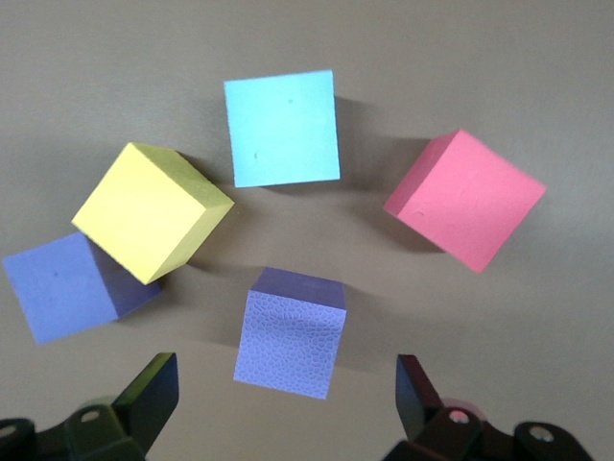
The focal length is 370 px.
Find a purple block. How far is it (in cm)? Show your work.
Location: (71, 288)
Opposite edges: (68, 236), (99, 325)
Span in the image = √((99 - 68)² + (325 - 236)²) = 94 px
Real span ≈ 5.9 cm
Depth = focal length · real span / span in the image = 370 · 5.9 / 94 = 23.2 cm
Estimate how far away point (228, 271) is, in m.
0.285
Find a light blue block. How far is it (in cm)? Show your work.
Location: (282, 122)
Opposite edges: (278, 76), (288, 183)
Span in the image = √((288 - 278)² + (183 - 76)²) = 107 px
Real span ≈ 5.9 cm
Depth = focal length · real span / span in the image = 370 · 5.9 / 107 = 20.4 cm
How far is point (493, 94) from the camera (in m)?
0.255
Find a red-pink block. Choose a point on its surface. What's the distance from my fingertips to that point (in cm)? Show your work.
Where the fingertips would meet: pixel (286, 375), depth ≈ 16.4 cm
Red-pink block: pixel (461, 196), depth ≈ 20.9 cm
Forward = object depth - fingertip depth = 20.9 - 16.4 = 4.5 cm
Right of the fingertips ≈ 9.6 cm
Down from the fingertips ≈ -8.4 cm
Total distance = √(forward² + right² + down²) = √(4.5² + 9.6² + (-8.4)²) = 13.5 cm
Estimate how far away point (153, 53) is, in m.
0.265
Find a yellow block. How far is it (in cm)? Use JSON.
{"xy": [152, 210], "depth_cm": 21.9}
